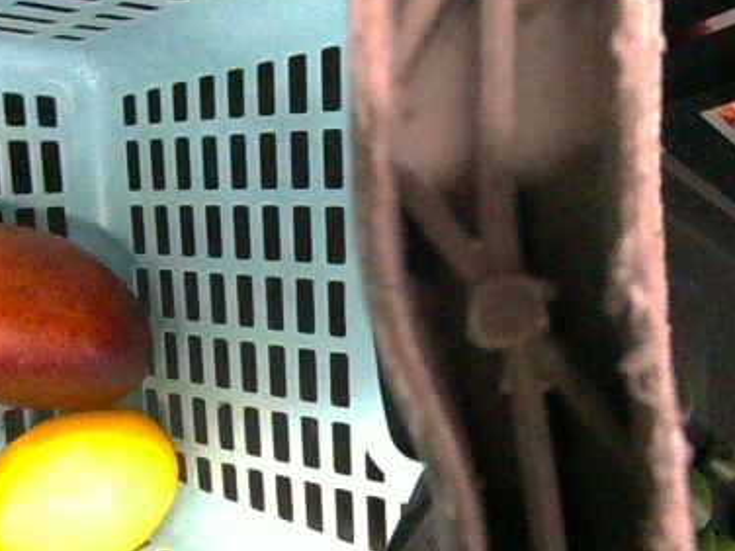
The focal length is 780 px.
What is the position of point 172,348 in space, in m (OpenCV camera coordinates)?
(-0.083, 0.031, 0.334)

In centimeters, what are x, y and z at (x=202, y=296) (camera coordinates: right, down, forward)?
(-6.6, 0.9, 31.6)

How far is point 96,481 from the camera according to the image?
11.18 inches

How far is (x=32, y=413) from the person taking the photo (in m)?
0.325

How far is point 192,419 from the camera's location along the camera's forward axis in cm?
33.3

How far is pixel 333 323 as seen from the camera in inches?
10.78

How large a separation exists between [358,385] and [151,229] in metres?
0.119

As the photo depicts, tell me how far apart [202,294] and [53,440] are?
0.257ft

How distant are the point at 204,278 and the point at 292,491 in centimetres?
9.1

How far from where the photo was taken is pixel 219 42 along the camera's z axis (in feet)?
0.932

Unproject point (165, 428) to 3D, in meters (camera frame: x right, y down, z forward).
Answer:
(-0.089, 0.068, 0.345)

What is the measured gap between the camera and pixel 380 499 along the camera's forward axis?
272 mm

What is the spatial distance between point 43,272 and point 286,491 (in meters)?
0.120

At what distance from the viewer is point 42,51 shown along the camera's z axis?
31.1cm

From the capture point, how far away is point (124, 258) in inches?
13.32

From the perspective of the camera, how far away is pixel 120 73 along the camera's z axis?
321mm

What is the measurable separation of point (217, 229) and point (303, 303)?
0.164 ft

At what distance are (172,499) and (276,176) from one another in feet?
0.465
